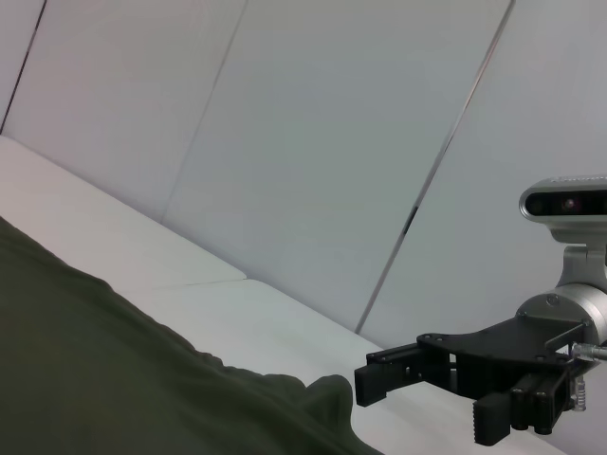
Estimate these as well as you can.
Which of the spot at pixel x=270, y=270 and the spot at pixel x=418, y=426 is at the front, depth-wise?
the spot at pixel x=418, y=426
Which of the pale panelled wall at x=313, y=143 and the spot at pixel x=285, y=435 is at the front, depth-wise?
the spot at pixel x=285, y=435
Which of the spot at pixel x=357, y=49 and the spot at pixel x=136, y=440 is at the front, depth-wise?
the spot at pixel x=136, y=440
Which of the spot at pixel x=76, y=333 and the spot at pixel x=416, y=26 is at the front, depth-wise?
the spot at pixel x=76, y=333
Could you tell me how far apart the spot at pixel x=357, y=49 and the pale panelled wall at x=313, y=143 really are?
roughly 15.0 centimetres
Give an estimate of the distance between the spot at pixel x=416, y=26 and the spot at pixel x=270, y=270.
roughly 41.9 centimetres
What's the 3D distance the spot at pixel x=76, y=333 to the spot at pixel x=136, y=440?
roughly 14.0 centimetres
